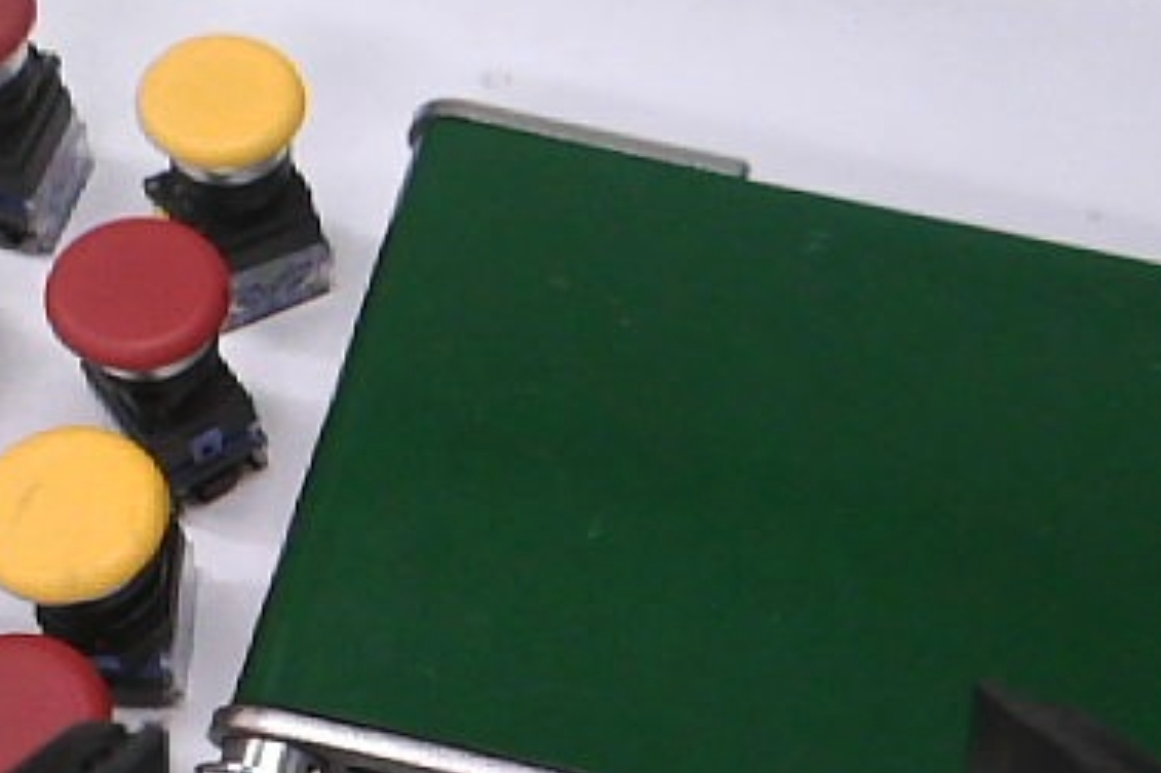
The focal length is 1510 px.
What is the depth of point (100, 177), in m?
0.43
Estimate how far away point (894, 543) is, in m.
0.31
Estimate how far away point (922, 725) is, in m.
0.30
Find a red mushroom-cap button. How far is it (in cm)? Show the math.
Pixel: (137, 297)
Edge pixels: (47, 295), (226, 295)
Size in pixels = 226 - 47 = 179 px
Real size: about 3.7 cm
Depth = focal length * real size / size in pixels = 1510 * 3.7 / 179 = 31.2 cm
